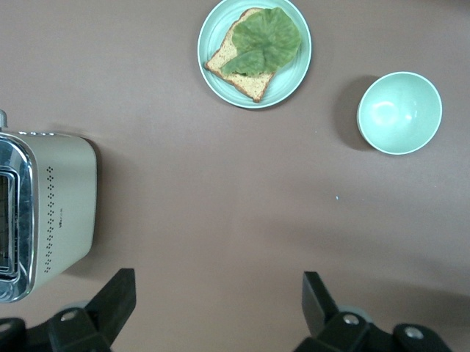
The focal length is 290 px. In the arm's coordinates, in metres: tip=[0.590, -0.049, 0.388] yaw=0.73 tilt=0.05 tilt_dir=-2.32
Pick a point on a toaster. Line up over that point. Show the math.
Toaster: pixel (59, 213)
Spot straight below the gripper: (242, 192)
Offset right in the image ≈ -0.288 m
Offset up in the image ≈ -0.012 m
Image right, in the arm's axes = (cos(yaw), sin(yaw)) = (cos(0.73), sin(0.73)) = (0.745, 0.667)
Image up, in the arm's axes = (-sin(yaw), cos(yaw)) = (-0.667, 0.745)
Move = offset right × image right + offset up × image up = -0.288 × (0.745, 0.667) + (-0.012) × (-0.667, 0.745) = (-0.207, -0.201) m
Target = tip + move = (0.590, -0.049) + (-0.207, -0.201) = (0.383, -0.250) m
Length of the move = √((-0.207)² + (-0.201)²) = 0.289 m
Lined up to begin with (within 0.02 m)? 0.289 ≥ 0.02, so no
